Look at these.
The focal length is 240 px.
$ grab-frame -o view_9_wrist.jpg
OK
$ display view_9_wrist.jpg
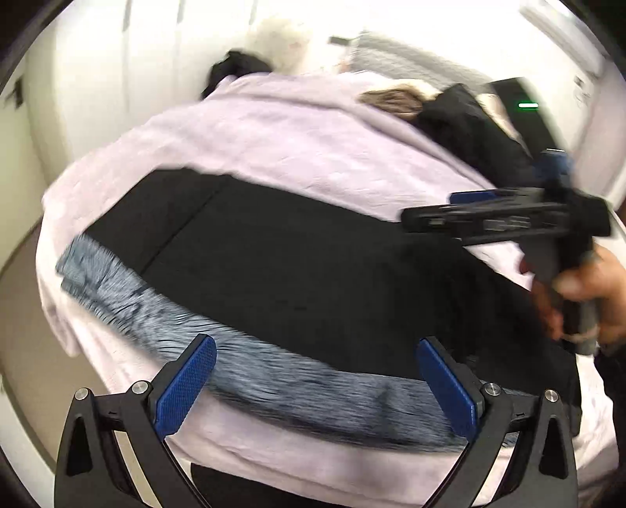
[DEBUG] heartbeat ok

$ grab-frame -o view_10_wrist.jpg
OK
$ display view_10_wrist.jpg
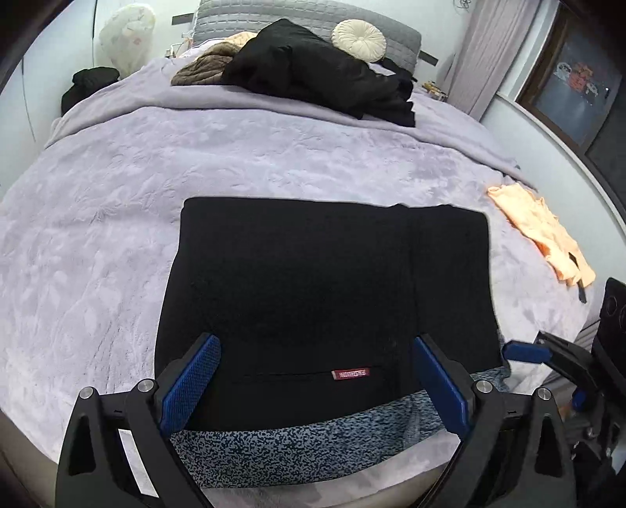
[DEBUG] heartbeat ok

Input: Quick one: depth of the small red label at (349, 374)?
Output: approximately 5.1 inches
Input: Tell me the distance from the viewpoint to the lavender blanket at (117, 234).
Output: approximately 7.5 inches
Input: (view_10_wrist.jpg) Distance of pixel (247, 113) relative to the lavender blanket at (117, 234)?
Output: approximately 12.4 inches
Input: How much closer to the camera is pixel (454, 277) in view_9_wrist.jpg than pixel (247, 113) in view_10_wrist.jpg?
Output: 6.4 inches
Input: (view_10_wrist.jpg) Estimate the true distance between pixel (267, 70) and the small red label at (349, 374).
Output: approximately 19.8 inches
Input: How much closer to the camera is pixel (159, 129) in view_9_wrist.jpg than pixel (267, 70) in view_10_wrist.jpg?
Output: 1.8 inches
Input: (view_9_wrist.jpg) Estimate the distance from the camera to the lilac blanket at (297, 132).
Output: approximately 14.0 inches
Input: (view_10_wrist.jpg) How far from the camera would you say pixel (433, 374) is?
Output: approximately 3.3 inches
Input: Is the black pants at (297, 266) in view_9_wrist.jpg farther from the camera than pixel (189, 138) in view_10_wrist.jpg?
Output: nope
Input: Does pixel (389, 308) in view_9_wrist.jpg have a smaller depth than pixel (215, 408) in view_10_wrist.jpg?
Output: nope
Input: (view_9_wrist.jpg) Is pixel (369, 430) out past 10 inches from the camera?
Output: nope
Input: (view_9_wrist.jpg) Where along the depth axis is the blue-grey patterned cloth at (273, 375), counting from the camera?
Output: approximately 5.1 inches
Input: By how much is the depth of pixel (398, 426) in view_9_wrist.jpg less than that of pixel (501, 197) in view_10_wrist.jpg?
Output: 11.9 inches
